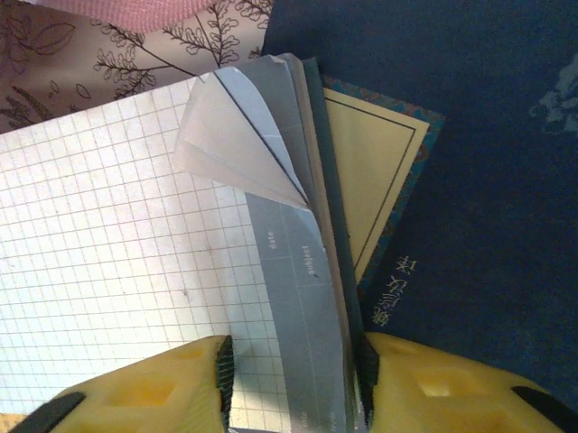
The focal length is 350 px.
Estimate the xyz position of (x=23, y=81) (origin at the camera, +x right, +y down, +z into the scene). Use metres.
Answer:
(-0.097, -0.049, 0.127)

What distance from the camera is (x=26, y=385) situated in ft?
0.409

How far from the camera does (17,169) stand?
10.5 centimetres

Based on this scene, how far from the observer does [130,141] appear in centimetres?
9.3

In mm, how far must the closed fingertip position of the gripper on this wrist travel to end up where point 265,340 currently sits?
8

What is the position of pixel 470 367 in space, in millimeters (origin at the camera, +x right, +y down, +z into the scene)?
(36, 30, 70)

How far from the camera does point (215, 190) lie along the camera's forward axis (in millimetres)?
90

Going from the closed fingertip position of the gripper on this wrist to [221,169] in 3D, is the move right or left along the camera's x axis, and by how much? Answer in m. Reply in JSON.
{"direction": "left", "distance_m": 0.018}

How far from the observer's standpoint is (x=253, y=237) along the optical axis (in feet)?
0.294

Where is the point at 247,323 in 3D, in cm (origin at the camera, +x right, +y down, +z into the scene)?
(-1.2, 2.9, 9.5)

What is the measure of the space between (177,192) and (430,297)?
0.233 feet

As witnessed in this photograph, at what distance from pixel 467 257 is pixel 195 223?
0.228 feet

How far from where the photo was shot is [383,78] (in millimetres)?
84

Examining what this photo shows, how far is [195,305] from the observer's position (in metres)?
0.099

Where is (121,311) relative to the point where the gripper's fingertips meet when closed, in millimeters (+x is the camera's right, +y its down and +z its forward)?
(-53, -6, 14)

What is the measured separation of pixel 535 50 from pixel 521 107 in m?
0.012

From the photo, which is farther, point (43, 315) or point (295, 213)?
point (43, 315)

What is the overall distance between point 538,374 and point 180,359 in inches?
3.40

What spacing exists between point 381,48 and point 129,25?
0.077 m

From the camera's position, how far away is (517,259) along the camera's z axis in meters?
0.082

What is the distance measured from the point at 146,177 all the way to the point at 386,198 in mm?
63

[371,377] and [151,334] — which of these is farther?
[151,334]

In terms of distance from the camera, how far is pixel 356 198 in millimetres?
90

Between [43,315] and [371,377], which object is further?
[43,315]

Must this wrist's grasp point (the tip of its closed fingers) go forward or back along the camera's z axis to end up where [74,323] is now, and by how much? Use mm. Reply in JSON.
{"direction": "forward", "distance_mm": 19}
